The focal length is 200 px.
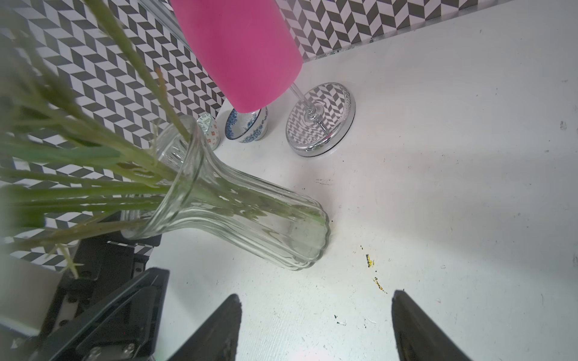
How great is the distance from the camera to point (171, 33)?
623 millimetres

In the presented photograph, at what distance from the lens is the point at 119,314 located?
149 mm

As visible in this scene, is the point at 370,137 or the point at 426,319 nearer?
the point at 426,319

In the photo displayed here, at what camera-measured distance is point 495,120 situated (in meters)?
0.236

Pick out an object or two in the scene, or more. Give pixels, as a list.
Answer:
- magenta goblet (244,52)
- vase (250,216)

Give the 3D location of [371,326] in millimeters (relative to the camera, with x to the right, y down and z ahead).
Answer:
(87, 148, 223)

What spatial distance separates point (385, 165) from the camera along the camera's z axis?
28.5cm

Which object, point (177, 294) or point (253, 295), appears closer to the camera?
point (253, 295)

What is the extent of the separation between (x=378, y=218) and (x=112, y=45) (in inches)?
29.36

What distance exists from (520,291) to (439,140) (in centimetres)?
16.2

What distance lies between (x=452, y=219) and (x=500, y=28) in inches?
10.28

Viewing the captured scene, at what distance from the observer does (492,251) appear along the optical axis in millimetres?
194

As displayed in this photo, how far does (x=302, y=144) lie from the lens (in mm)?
367

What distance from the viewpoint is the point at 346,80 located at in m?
0.388

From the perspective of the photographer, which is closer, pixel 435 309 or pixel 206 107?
pixel 435 309

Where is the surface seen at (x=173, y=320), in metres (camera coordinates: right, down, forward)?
(-0.234, 0.251, 0.396)

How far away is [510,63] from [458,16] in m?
0.124

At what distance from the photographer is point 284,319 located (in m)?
0.279
